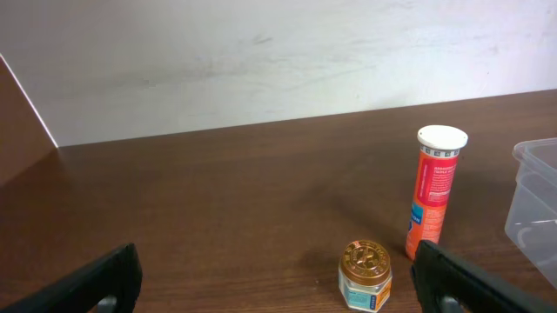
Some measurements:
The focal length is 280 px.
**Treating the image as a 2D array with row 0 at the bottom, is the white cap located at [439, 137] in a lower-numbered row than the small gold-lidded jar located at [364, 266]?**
no

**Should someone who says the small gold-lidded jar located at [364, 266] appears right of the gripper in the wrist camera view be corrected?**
no

